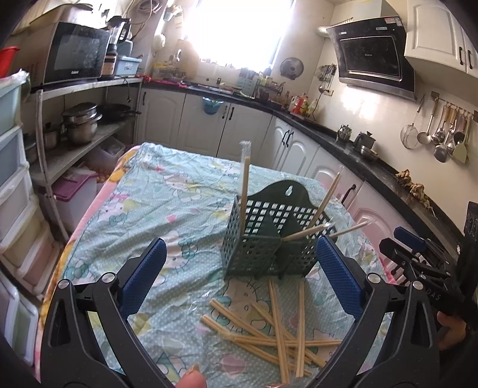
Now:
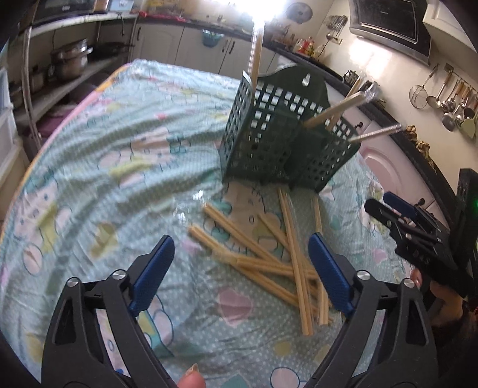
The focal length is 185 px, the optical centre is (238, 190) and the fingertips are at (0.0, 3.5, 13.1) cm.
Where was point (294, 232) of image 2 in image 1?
[279, 314]
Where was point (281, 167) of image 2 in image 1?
[272, 263]
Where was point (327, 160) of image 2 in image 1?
[308, 254]
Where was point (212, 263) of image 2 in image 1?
[218, 339]
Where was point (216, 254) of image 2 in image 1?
[220, 334]
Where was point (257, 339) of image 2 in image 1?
[249, 386]
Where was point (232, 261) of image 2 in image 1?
[231, 338]
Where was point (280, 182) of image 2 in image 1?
[271, 274]
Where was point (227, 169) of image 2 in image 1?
[227, 270]
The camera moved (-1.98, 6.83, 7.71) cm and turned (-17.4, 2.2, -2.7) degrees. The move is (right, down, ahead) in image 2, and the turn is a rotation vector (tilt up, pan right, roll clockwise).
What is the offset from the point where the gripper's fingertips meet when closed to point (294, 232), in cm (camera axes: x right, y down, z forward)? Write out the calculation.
Same point in image 1: (279, 314)
Lens distortion: too large to triangulate
Depth ≈ 20.5 cm
Right of the camera ≈ 6.5 cm
Down from the camera ≈ 4.9 cm
Offset = (right, down, depth) − fingertips = (6.5, 4.9, 20.5) − (0.0, 3.5, 13.1) = (6.5, 1.4, 7.4) cm
Between the fingers? no
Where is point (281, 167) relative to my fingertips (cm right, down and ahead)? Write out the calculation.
Same point in image 1: (272, 263)
Lens distortion: too large to triangulate
Depth ≈ 24.0 cm
Right of the camera = (x − centre x) × depth ÷ focal length = (281 − 238) × 24.0 ÷ 185 = 5.6 cm
Down from the camera = (y − centre y) × depth ÷ focal length = (167 − 190) × 24.0 ÷ 185 = -3.0 cm
Offset = (right, down, depth) − fingertips = (5.6, -3.0, 24.0) − (0.0, 3.5, 13.1) = (5.6, -6.5, 10.9) cm
Between the fingers? no
